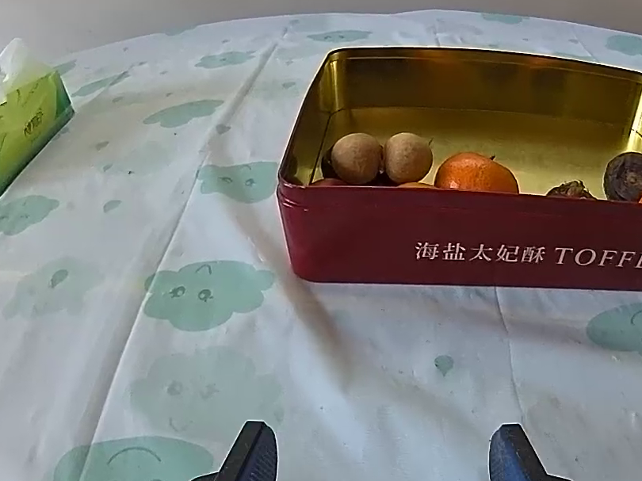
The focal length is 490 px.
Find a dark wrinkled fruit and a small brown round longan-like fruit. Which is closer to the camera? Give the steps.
Dark wrinkled fruit: pixel (631, 175), depth ~ 24.3 cm
Small brown round longan-like fruit: pixel (358, 154), depth ~ 21.8 cm
Depths: 21.8 < 24.3
Closer to the camera: small brown round longan-like fruit
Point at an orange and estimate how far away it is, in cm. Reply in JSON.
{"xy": [468, 171], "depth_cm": 22.1}
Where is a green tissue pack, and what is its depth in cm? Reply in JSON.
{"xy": [19, 107], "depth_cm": 30.5}
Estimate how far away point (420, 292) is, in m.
0.218
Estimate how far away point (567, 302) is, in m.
0.214
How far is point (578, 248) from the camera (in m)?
0.200
